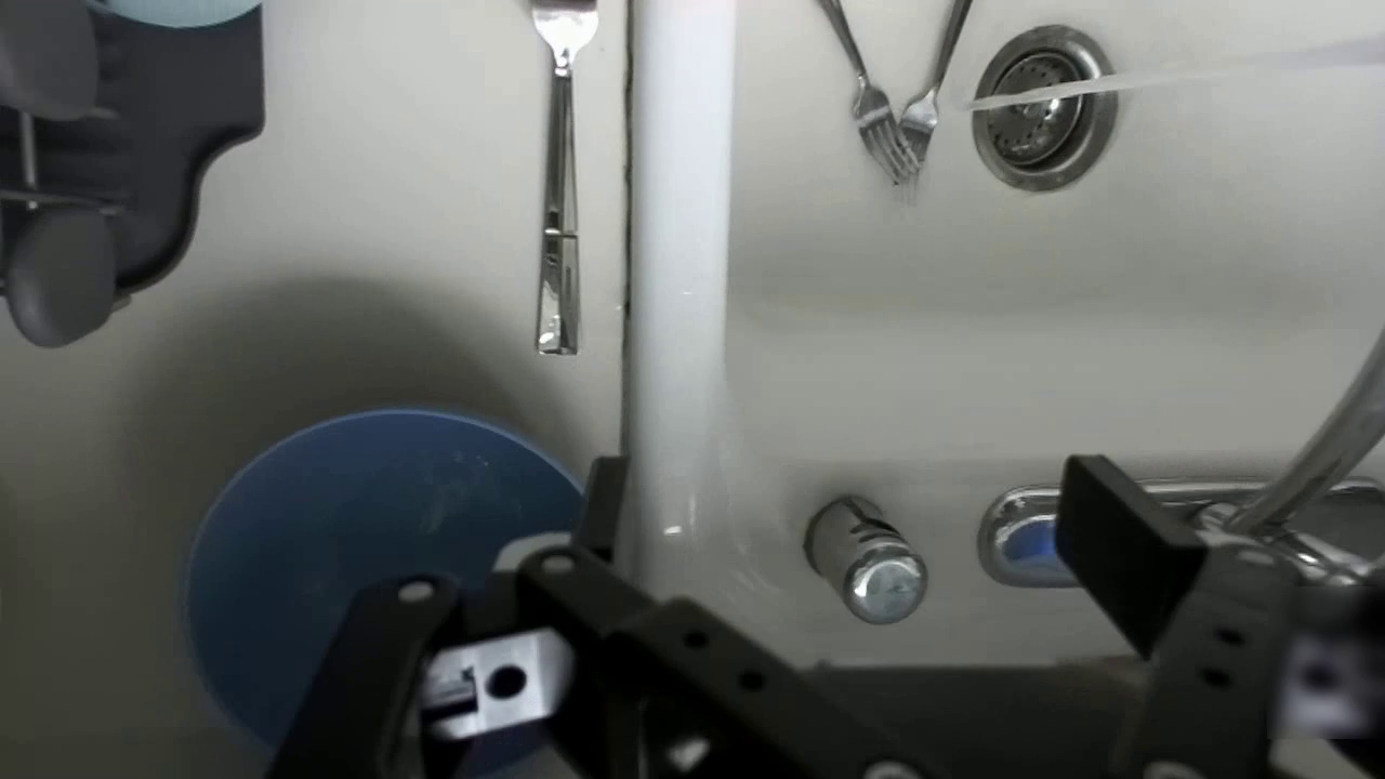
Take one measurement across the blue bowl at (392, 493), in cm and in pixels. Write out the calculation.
Real span: about 15.1 cm
Opposite edges: (195, 654), (500, 429)
Span in the image = sqrt((500 - 195)^2 + (654 - 429)^2) = 379 px
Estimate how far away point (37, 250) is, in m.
0.209
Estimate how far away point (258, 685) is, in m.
0.334
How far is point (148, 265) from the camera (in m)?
0.304
